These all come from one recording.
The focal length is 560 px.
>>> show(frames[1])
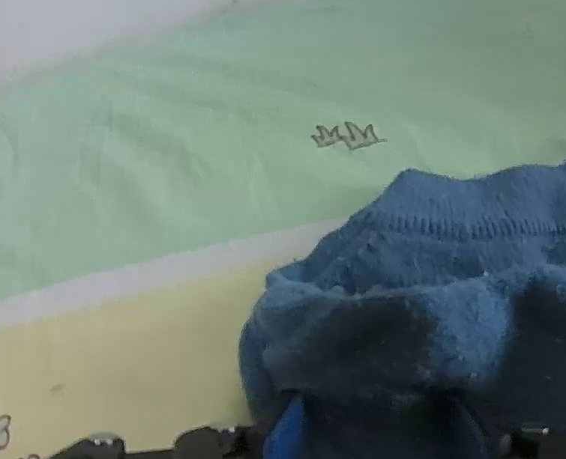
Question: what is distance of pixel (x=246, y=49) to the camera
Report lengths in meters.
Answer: 0.334 metres.

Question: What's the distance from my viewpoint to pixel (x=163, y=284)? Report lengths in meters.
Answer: That's 0.219 metres.

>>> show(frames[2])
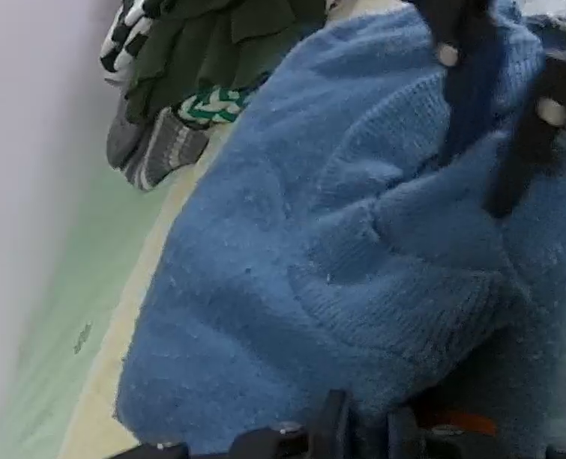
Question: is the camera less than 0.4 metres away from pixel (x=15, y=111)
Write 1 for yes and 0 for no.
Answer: 0

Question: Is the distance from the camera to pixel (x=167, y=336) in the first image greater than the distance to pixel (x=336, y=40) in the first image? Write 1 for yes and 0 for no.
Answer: 0

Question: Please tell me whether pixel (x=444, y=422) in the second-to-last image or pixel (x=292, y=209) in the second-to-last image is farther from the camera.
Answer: Pixel (x=292, y=209) in the second-to-last image is further.

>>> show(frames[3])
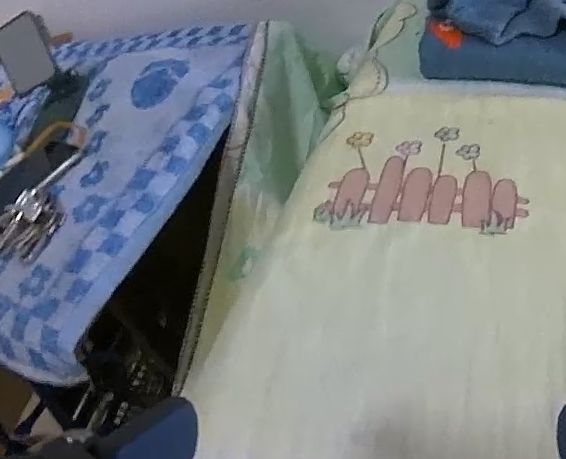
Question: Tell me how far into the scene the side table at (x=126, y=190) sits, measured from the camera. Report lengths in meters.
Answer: About 0.441 metres from the camera.

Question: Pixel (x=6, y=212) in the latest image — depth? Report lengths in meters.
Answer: The depth is 0.453 metres.

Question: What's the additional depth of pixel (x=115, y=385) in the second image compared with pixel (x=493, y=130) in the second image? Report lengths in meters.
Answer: Approximately 0.211 metres.

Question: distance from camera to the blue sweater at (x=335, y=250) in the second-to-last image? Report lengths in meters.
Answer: That's 0.196 metres.

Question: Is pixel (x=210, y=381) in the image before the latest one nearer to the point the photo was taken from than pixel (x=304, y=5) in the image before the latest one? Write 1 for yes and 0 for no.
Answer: 1

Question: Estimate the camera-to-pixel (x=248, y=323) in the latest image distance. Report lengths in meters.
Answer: It's about 0.302 metres away.

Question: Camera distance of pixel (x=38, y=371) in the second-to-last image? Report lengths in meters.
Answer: Depth: 0.543 metres.

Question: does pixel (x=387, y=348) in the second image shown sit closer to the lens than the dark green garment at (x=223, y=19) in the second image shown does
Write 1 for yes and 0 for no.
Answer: 1

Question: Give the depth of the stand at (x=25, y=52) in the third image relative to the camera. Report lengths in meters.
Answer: 0.530 metres or so.

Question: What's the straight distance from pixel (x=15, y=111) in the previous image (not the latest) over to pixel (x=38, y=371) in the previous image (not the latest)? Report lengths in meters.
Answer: Estimated: 0.298 metres.

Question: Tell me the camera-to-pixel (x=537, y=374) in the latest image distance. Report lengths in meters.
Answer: Pixel (x=537, y=374) in the latest image sits about 0.234 metres away.

